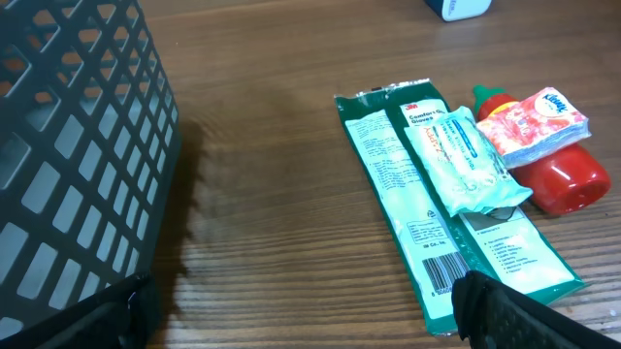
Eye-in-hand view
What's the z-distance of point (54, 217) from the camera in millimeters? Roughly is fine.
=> 171 mm
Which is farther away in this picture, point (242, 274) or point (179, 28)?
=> point (179, 28)
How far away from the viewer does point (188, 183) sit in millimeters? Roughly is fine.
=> 365 mm
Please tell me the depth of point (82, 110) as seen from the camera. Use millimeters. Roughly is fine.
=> 194 mm
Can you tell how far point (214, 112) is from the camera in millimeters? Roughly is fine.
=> 435 mm
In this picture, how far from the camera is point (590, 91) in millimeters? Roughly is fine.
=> 408 mm
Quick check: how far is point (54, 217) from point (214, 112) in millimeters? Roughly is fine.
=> 286 mm
